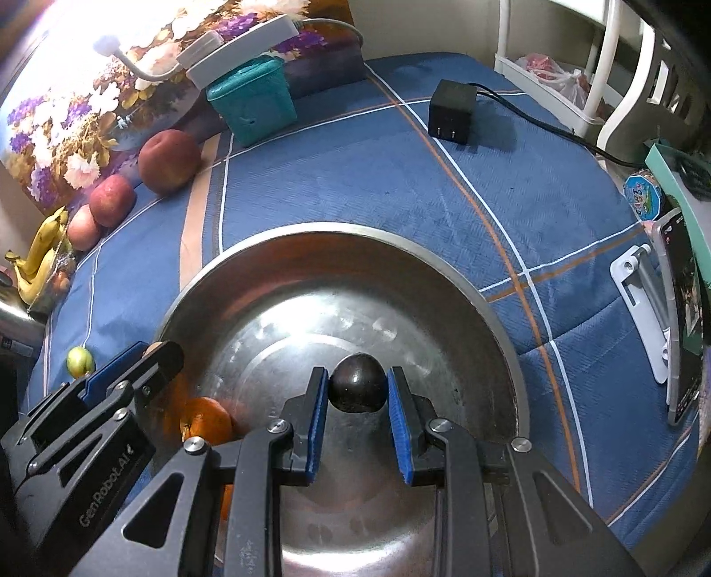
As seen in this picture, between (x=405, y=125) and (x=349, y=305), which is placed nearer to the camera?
(x=349, y=305)

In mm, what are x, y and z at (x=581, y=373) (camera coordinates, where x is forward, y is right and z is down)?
(127, 147, 45)

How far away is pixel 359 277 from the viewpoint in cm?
16.2

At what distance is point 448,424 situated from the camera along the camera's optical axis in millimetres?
77

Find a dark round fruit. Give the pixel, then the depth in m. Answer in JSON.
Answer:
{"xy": [358, 383], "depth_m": 0.111}

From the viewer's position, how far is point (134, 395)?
0.08m

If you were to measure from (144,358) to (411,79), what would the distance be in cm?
38.7

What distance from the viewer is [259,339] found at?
17.2cm

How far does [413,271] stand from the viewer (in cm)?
14.2

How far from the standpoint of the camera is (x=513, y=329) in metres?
0.14

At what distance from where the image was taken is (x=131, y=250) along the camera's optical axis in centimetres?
23.0

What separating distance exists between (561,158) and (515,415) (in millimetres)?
246

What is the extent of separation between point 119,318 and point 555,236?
0.40 meters

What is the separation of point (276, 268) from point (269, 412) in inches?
3.58

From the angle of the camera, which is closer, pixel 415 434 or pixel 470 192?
pixel 415 434

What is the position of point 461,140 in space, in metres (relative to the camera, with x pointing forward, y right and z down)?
(0.196, 0.094, -0.146)

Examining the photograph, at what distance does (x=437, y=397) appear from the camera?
14.2cm

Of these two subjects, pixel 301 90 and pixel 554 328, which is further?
pixel 301 90
